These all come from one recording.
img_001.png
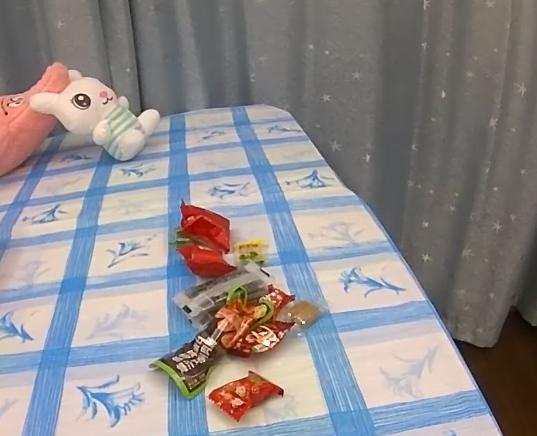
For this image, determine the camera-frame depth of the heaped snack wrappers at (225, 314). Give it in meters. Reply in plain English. 0.402 metres from the camera.
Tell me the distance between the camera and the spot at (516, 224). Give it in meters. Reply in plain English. 1.225 metres.
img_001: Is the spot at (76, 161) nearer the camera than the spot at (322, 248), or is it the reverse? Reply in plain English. The spot at (322, 248), I think.
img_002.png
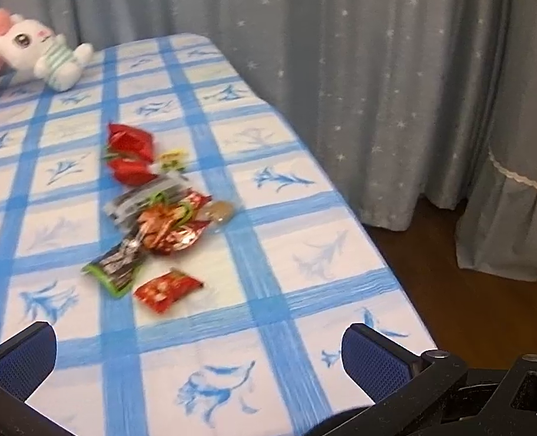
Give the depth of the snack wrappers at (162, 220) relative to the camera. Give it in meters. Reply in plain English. Depth: 0.381 metres.
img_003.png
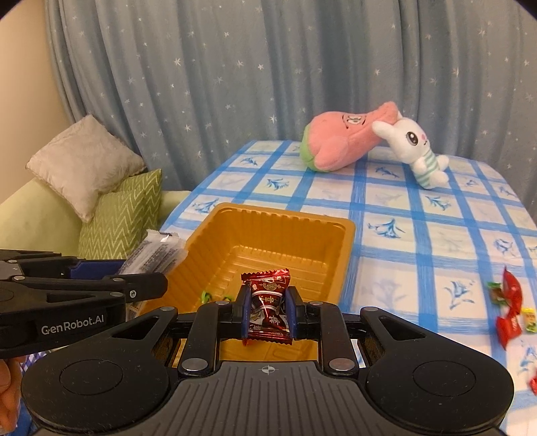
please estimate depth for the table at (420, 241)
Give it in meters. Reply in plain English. Its depth is about 0.352 metres.
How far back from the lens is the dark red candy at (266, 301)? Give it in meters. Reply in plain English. I'd say 0.136 metres.
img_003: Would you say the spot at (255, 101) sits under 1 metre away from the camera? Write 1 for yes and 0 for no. 1
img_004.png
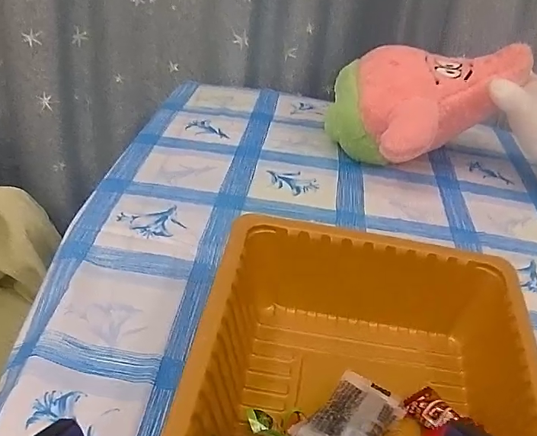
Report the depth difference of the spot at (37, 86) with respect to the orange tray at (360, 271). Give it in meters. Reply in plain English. That's about 0.460 metres.
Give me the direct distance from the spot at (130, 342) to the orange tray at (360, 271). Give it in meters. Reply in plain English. Around 0.174 metres, point to point.
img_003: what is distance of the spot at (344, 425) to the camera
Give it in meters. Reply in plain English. Close to 0.037 metres.
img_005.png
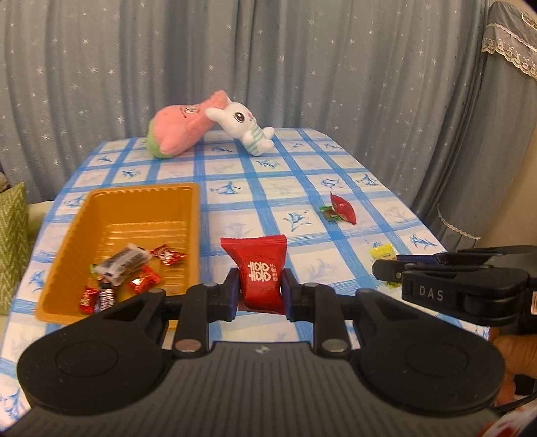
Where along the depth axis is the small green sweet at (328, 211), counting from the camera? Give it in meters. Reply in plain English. Somewhere near 0.469 metres.
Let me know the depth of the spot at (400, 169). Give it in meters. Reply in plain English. Close to 1.150 metres.
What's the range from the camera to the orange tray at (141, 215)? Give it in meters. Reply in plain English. Close to 0.415 metres.
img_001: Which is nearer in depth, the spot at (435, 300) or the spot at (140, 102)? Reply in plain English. I'd say the spot at (140, 102).
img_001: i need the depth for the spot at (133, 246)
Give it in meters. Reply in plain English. Its depth is about 0.558 metres.
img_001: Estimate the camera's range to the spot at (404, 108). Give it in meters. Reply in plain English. About 1.151 metres from the camera.
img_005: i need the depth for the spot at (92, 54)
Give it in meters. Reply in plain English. The depth is 0.556 metres.
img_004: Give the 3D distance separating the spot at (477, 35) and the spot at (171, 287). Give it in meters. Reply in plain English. About 0.570 metres, straight-line.
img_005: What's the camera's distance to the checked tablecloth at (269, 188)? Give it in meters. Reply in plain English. The depth is 0.537 metres.
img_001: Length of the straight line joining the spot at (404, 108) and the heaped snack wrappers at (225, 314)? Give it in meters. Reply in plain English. They're about 0.894 metres apart.
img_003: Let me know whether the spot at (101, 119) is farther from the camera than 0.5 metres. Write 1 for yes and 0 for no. 1
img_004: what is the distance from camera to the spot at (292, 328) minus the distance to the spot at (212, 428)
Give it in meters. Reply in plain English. Approximately 0.123 metres.
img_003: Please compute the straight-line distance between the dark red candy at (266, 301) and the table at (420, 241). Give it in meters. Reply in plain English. approx 0.328 metres
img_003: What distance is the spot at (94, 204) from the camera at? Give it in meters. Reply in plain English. The spot at (94, 204) sits about 0.809 metres away.
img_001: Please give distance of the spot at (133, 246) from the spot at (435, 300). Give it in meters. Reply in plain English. Straight line: 1.098 metres.
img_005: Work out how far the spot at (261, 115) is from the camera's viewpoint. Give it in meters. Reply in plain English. Looks like 0.851 metres.
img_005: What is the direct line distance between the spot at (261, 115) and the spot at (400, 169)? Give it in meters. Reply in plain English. Somewhere around 0.796 metres.
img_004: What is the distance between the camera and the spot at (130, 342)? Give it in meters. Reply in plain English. It's 0.387 metres away.
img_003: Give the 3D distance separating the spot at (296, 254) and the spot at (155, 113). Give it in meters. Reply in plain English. About 0.905 metres apart.
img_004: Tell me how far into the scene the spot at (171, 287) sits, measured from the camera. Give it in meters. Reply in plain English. The camera is 0.441 metres from the spot at (171, 287).
